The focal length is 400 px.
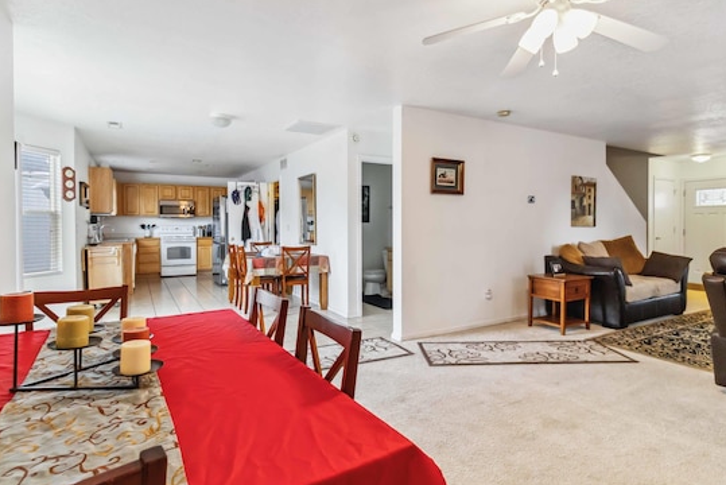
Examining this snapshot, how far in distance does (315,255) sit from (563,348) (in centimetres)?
329

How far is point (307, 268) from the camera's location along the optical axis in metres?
5.24

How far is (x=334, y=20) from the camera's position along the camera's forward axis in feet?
7.35

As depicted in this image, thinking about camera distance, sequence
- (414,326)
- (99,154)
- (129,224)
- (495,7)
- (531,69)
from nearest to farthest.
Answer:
(495,7) < (531,69) < (414,326) < (99,154) < (129,224)

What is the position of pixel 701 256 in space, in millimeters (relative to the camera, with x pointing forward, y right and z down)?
(7271, 6209, 255)

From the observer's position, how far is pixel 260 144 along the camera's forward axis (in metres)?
5.90

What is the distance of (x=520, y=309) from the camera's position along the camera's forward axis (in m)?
4.86

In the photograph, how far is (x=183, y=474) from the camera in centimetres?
70

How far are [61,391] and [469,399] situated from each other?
2330 millimetres

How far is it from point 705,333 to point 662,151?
3.51 meters

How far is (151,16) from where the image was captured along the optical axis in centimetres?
220

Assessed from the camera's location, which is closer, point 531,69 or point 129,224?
point 531,69

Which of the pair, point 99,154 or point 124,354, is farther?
point 99,154

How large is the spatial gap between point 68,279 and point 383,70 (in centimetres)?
435

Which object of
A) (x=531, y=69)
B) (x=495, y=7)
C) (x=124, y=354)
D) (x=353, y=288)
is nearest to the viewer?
(x=124, y=354)

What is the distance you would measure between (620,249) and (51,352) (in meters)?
6.27

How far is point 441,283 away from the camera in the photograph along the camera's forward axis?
427 centimetres

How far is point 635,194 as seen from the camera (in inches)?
267

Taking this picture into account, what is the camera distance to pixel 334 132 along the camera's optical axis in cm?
519

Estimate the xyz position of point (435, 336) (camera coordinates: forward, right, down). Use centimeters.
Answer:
(419, 76, 98)

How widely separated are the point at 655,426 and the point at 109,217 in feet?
32.5

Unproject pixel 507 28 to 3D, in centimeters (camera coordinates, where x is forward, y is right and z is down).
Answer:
(232, 85, -126)

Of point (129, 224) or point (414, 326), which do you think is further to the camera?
point (129, 224)
